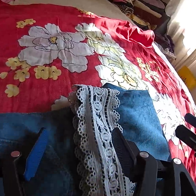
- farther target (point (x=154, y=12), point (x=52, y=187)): Point (x=154, y=12).
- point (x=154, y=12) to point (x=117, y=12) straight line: 39.4 inches.
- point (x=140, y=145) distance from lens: 6.5 inches.
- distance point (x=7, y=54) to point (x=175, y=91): 18.1 inches.
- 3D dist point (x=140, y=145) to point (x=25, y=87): 7.4 inches.
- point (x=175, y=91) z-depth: 13.6 inches.
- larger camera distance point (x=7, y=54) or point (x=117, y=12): Point (x=117, y=12).
